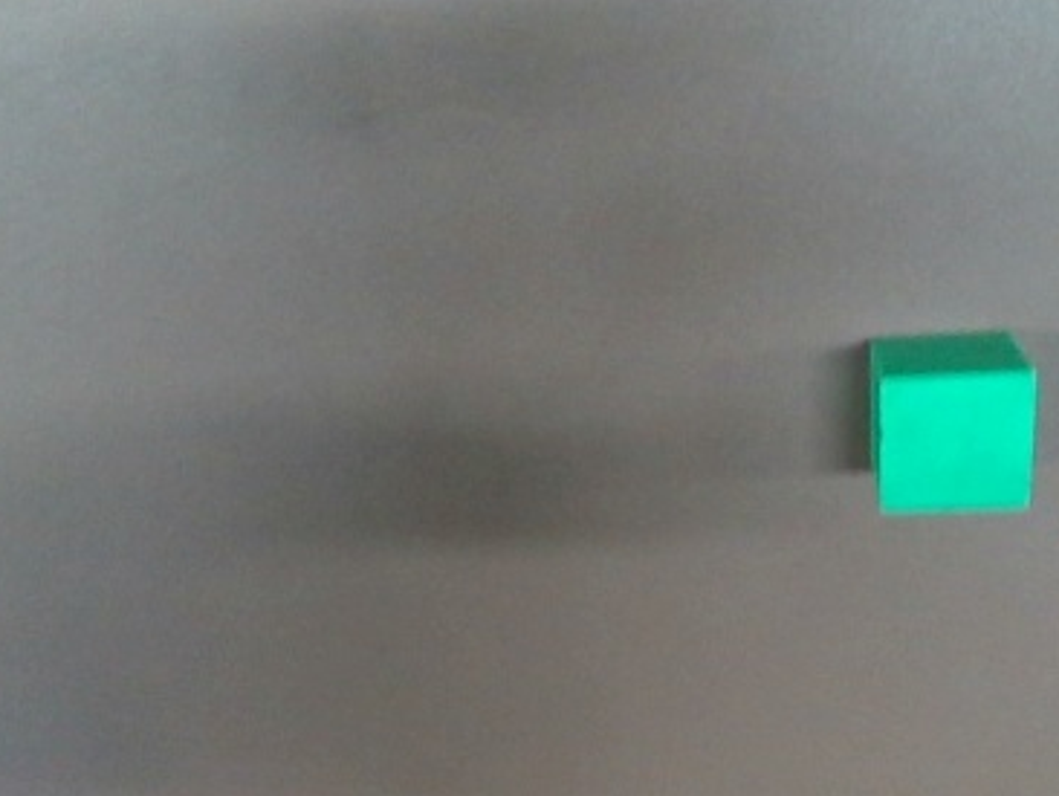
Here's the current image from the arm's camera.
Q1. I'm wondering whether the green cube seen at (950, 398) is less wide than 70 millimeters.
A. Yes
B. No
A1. A

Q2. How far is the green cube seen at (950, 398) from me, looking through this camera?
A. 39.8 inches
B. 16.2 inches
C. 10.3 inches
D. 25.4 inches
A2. C

